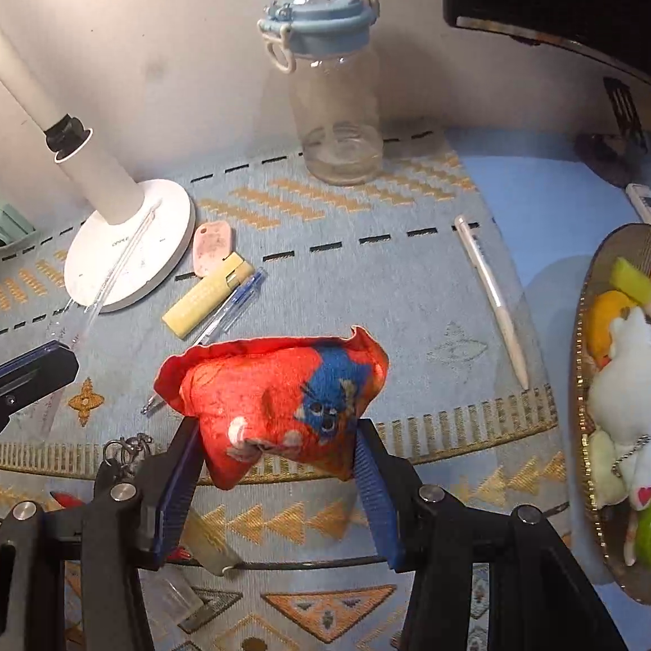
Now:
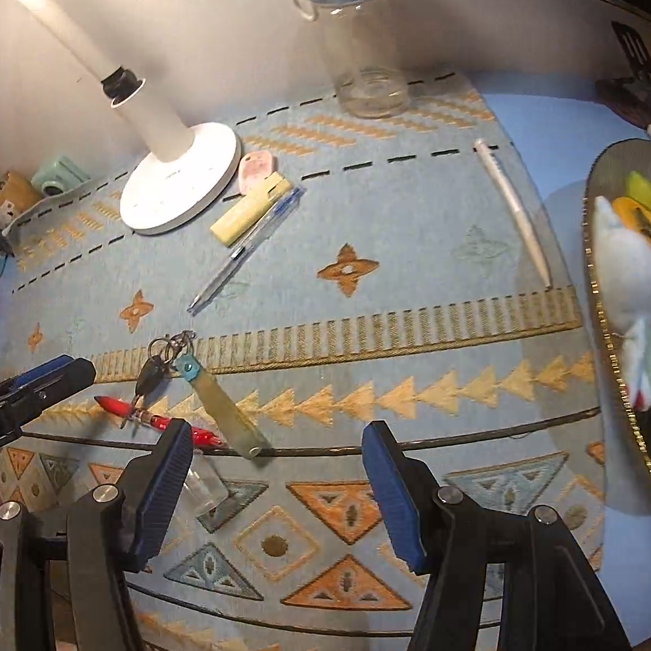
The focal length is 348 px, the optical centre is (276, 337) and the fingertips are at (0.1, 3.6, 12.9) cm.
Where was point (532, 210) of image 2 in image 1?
[513, 302]
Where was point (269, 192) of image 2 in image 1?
[227, 278]
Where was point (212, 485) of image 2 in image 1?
[185, 593]
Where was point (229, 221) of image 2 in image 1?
[183, 311]
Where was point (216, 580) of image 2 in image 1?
out of view
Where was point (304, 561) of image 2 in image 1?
out of view
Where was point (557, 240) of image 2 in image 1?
[538, 338]
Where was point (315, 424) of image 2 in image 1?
[286, 541]
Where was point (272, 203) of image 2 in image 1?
[231, 292]
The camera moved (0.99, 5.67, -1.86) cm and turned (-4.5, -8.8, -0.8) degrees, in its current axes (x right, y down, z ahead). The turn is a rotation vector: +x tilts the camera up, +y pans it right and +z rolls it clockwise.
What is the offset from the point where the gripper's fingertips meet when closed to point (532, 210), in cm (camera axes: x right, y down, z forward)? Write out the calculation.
Same point in image 1: (513, 302)
Lens distortion: too large to triangulate
Estimated depth ≈ 19.7 cm
Right of the camera ≈ 19.4 cm
Down from the camera ≈ -9.6 cm
Offset = (right, down, depth) - fingertips = (19.4, -9.6, 19.7) - (0.1, 3.6, 12.9) = (19.3, -13.2, 6.8) cm
If I closed now, would that point be between the fingertips? no
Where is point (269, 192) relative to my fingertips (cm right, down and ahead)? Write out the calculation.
Same point in image 1: (227, 278)
Lens distortion: too large to triangulate
Estimated depth ≈ 27.7 cm
Right of the camera ≈ -0.6 cm
Down from the camera ≈ -12.3 cm
Offset = (right, down, depth) - fingertips = (-0.6, -12.3, 27.7) - (0.1, 3.6, 12.9) = (-0.7, -15.9, 14.8) cm
If I closed now, would that point be between the fingertips? no
